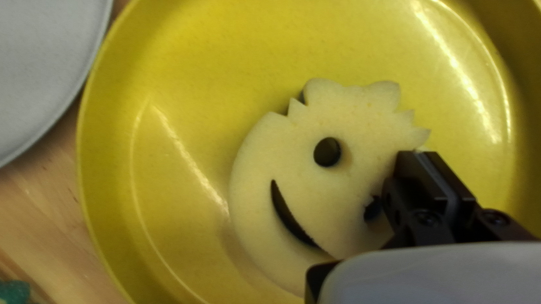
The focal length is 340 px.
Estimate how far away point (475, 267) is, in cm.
7.4
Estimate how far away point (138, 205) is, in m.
0.193
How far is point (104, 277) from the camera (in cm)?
20.6
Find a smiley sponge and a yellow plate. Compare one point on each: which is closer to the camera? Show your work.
Smiley sponge: at (299, 147), depth ~ 15.6 cm
Yellow plate: at (178, 83), depth ~ 18.3 cm
Depths: 15.6 < 18.3
Closer: smiley sponge
